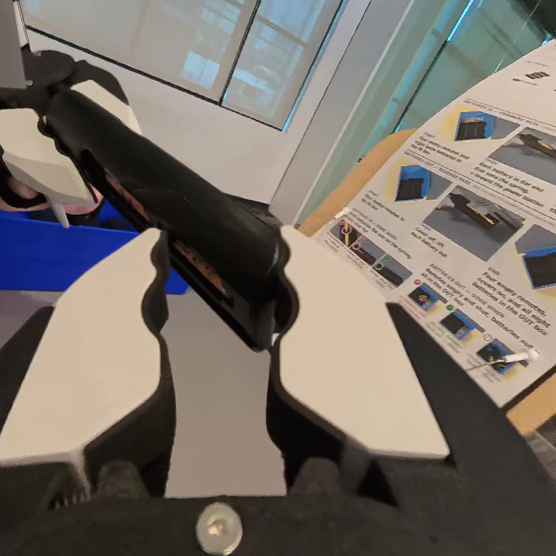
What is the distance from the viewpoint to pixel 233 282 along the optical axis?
120 mm

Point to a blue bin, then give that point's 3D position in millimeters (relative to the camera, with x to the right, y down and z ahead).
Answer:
(40, 250), at (-264, -31, 400)

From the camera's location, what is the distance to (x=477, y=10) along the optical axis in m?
4.039

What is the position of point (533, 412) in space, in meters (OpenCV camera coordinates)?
(0.206, 0.110, 0.368)

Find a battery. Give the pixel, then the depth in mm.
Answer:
[202, 272], 131 mm

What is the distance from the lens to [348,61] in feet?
11.095

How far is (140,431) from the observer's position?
2.72 inches

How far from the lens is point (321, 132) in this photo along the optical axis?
11.662 feet

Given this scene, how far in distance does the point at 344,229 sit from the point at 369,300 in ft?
1.448

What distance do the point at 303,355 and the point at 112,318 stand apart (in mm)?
43

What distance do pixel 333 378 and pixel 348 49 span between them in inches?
153.82

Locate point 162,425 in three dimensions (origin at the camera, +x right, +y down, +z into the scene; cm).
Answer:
(-2.2, 2.8, 7.3)

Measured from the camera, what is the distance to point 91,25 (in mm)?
2336

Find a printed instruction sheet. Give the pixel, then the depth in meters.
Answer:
[517, 216], 0.428 meters

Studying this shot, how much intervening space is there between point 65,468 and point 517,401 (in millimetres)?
398

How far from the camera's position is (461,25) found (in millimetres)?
4052

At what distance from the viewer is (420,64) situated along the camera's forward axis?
406.0 cm
